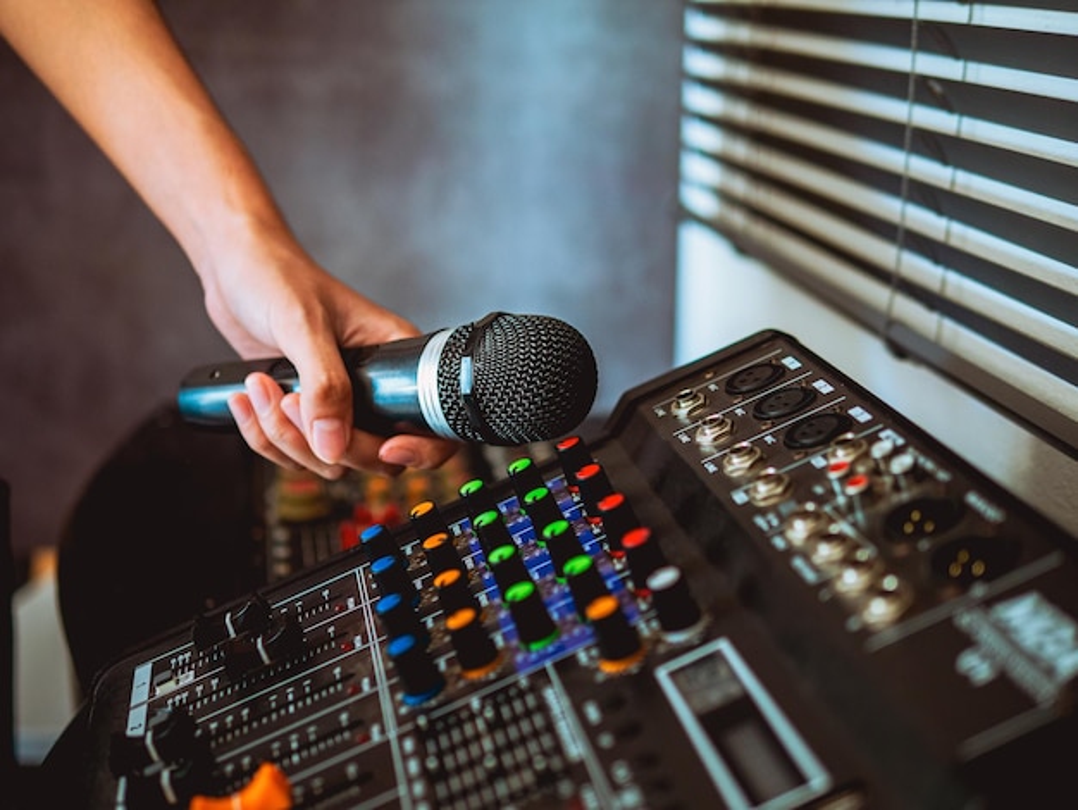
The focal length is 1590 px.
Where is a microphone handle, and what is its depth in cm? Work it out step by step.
Location: (364, 367)
Edges: (178, 395), (426, 385)
Span in the image = sqrt((426 - 178)^2 + (395 - 385)^2) = 248 px
Real span: about 10.0 cm
Distance = focal length * real span / span in the image = 1590 * 10.0 / 248 = 64.1 cm
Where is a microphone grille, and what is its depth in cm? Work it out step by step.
Location: (519, 380)
Edges: (438, 386), (598, 373)
Span in the image = sqrt((598 - 438)^2 + (386 - 373)^2) = 161 px
Real span: about 6.0 cm
Distance = focal length * real span / span in the image = 1590 * 6.0 / 161 = 59.3 cm
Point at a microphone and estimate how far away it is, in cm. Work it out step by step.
Location: (439, 381)
Edges: (181, 392), (594, 374)
Span in the image = sqrt((594 - 181)^2 + (392 - 374)^2) = 413 px
Real span: about 15.7 cm
Distance = focal length * real span / span in the image = 1590 * 15.7 / 413 = 60.4 cm
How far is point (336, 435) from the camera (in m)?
0.633
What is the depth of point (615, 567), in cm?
52.9
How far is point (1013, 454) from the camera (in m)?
0.641
